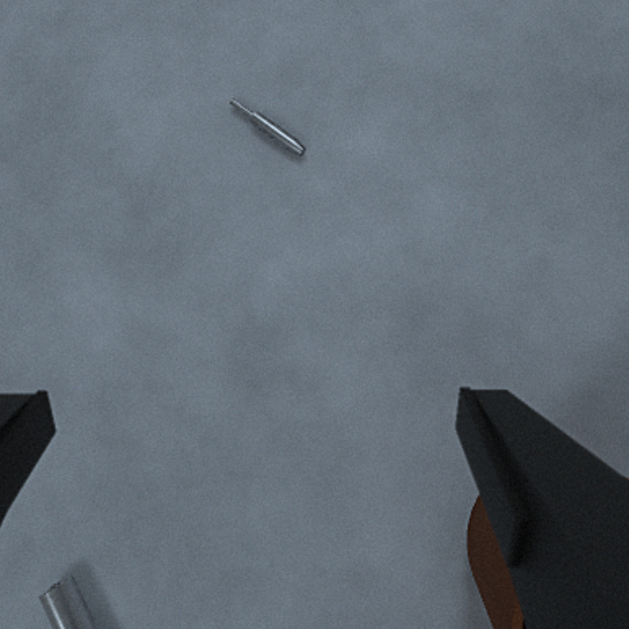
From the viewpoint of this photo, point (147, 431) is 0.321 m away.
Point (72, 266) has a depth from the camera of 0.338 m.
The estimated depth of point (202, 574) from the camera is 0.309 m.
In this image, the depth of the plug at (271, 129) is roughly 0.321 m.
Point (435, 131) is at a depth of 0.316 m.
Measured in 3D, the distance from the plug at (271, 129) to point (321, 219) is 0.059 m.
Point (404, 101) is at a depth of 0.320 m.
